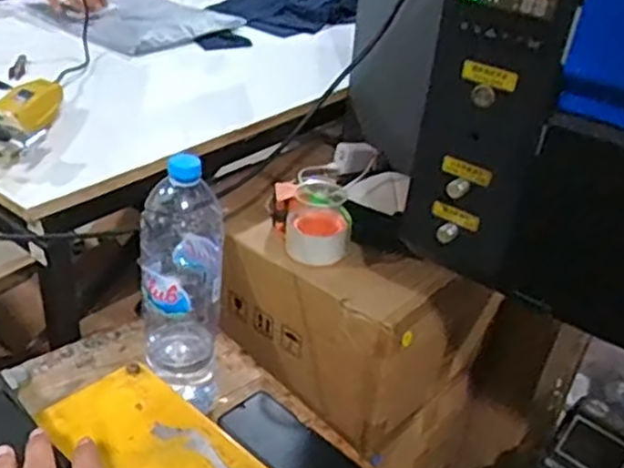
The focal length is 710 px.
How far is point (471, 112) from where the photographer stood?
658 mm

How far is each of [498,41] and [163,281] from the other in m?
0.38

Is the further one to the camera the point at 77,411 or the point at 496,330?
the point at 496,330

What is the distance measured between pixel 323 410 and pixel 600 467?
1.377ft

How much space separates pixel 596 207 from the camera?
665mm

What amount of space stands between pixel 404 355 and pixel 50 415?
0.46m

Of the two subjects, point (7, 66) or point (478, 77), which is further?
point (7, 66)

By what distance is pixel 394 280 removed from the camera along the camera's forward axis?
0.96 metres

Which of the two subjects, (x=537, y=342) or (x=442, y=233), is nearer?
(x=442, y=233)

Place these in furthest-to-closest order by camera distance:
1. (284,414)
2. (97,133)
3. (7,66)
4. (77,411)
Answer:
(7,66) → (97,133) → (284,414) → (77,411)

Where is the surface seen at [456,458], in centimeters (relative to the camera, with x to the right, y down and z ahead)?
(27.1, 42.1, 131.1)

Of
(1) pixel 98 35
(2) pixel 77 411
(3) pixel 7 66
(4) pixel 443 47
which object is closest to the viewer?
(2) pixel 77 411

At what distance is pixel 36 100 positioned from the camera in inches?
36.30

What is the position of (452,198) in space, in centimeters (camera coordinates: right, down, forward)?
(13.5, -3.4, 69.8)

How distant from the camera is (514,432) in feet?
3.99

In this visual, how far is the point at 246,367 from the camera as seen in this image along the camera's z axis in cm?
90.1

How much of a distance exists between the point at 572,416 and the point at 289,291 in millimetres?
479

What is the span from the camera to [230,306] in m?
1.05

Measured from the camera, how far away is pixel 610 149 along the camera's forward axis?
61.6 cm

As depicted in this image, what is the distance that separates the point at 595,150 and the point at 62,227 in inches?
22.72

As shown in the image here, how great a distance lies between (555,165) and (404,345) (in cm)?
31.8

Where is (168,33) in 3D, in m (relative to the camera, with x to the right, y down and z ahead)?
(-0.262, -0.364, 1.302)

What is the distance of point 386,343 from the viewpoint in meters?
0.87
